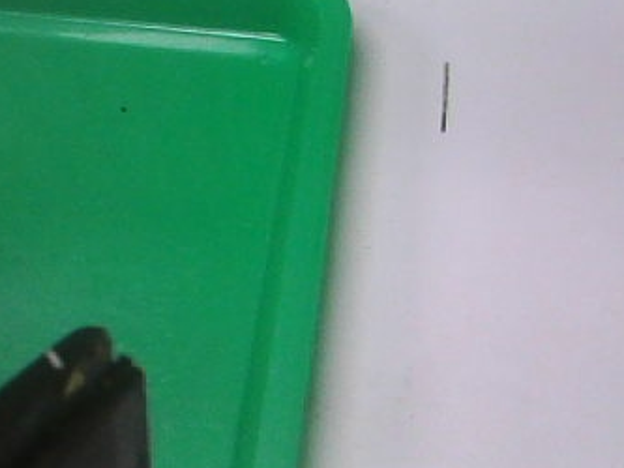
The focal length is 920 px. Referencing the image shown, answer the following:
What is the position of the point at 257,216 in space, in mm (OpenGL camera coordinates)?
(-22, 7, -373)

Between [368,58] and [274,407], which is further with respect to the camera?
[368,58]

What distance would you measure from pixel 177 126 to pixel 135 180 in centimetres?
3.0

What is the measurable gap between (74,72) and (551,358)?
23.3 cm

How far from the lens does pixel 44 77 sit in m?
0.405

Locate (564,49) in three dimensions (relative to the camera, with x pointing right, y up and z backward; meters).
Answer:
(0.116, 0.085, -0.412)

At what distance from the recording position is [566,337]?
1.148 ft

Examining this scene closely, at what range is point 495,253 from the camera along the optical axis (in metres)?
0.366

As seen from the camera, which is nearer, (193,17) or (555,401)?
(555,401)

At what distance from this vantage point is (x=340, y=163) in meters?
0.385

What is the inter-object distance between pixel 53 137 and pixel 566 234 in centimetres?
21.5

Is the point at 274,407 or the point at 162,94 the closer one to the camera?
the point at 274,407

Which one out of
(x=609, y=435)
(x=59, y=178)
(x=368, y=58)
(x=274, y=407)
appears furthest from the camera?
(x=368, y=58)

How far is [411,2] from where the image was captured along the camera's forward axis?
425 mm

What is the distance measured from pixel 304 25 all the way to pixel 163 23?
0.215ft

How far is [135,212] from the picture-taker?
37.5 cm

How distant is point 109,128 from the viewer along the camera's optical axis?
393 mm

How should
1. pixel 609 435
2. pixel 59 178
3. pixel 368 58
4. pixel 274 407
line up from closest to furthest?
pixel 274 407
pixel 609 435
pixel 59 178
pixel 368 58

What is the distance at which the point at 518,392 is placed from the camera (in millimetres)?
341

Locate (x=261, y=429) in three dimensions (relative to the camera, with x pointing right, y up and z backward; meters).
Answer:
(-0.016, -0.062, -0.309)

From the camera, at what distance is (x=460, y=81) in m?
0.404

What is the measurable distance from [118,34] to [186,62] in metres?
0.034
